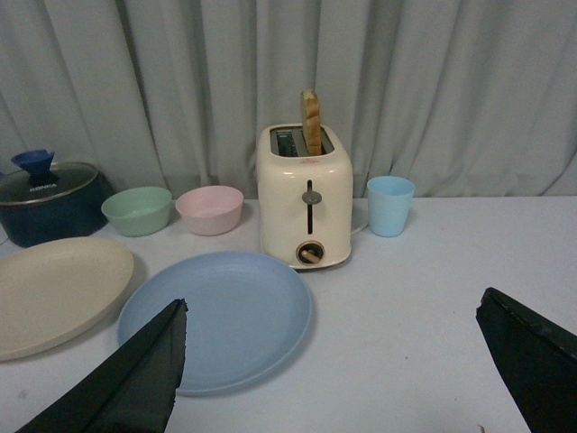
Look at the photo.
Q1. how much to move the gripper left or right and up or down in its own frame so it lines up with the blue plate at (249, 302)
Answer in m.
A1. You'd move 0.061 m left and 0.258 m down.

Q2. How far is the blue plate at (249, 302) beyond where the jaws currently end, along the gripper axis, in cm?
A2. About 27.7 cm.

